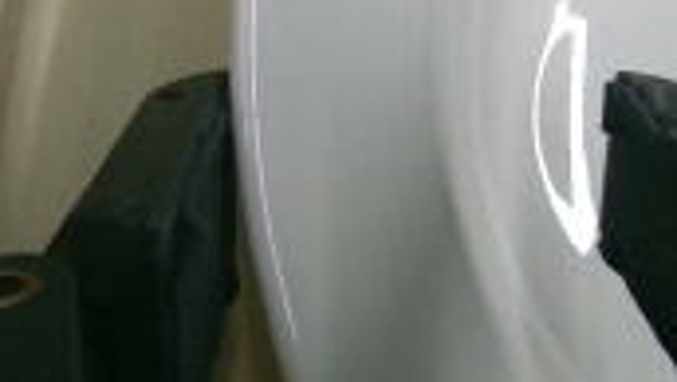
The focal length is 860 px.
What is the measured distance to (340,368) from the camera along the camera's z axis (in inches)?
3.49

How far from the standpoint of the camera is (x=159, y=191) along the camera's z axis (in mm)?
74

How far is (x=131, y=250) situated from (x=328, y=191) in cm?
2.6

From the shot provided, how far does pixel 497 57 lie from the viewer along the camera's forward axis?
0.431 feet

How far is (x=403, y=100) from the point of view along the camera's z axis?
97 mm

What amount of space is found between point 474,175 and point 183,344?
0.06m

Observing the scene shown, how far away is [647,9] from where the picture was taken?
0.15 m

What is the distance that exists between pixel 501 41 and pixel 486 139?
0.02 metres

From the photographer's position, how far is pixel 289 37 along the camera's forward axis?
91mm

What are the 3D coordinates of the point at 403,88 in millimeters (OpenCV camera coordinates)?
(7, -12, 97)

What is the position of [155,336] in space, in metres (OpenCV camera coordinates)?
(-0.015, 0.012, 0.073)

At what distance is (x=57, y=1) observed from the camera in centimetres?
12.6

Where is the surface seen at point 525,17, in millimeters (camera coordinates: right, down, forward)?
(31, -29, 138)

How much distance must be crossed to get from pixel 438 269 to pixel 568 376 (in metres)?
0.04

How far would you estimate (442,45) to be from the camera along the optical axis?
10.5cm

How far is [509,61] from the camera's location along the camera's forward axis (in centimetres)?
13.4
